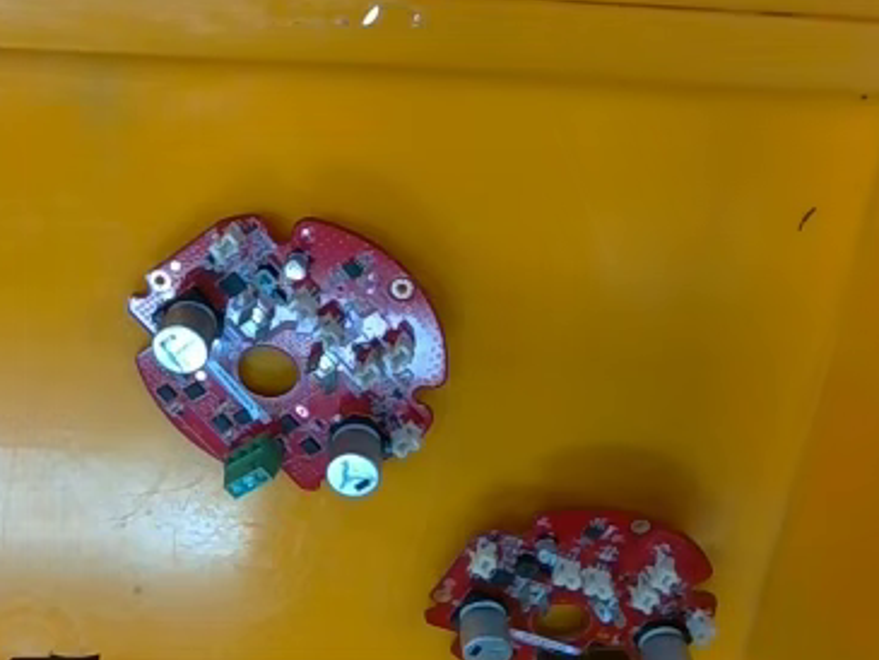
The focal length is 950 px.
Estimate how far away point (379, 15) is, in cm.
18.9
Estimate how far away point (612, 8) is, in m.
0.190
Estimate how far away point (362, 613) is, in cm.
32.6
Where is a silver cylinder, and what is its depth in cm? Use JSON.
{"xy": [482, 632], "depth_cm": 30.3}
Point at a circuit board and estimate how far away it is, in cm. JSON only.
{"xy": [355, 333], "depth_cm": 27.3}
